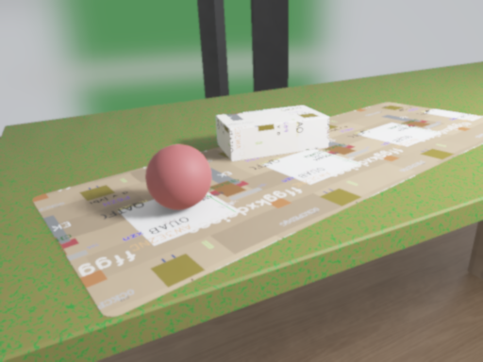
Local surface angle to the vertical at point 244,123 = 88 degrees
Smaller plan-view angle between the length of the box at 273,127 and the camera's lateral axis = 17 degrees
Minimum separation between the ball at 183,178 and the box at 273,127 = 105 millimeters
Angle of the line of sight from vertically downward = 67 degrees
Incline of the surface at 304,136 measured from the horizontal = 90 degrees
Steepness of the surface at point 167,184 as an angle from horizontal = 79 degrees
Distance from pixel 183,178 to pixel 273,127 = 202 millimeters
